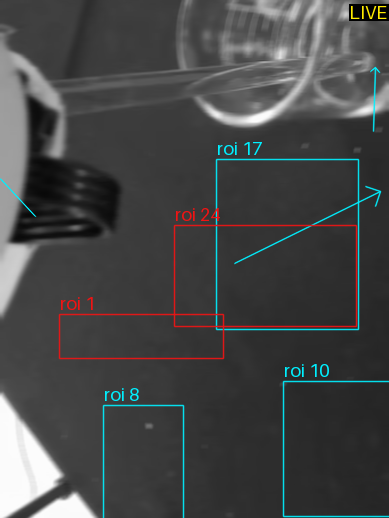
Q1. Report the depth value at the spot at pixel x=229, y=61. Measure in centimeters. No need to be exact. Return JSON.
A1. {"answer_cm": 29}

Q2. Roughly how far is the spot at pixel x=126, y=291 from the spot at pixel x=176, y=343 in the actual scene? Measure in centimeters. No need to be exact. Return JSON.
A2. {"answer_cm": 5}

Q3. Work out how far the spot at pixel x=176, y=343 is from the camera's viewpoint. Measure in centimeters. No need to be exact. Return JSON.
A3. {"answer_cm": 44}

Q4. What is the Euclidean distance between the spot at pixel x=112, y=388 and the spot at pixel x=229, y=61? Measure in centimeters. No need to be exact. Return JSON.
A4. {"answer_cm": 28}

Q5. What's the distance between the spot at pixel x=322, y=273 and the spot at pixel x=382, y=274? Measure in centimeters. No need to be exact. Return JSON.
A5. {"answer_cm": 3}

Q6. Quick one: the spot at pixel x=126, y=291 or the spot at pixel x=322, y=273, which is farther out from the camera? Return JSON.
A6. {"answer": "spot at pixel x=126, y=291"}

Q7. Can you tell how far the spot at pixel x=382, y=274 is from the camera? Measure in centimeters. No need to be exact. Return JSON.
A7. {"answer_cm": 34}

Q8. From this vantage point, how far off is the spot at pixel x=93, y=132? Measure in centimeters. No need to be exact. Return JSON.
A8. {"answer_cm": 46}

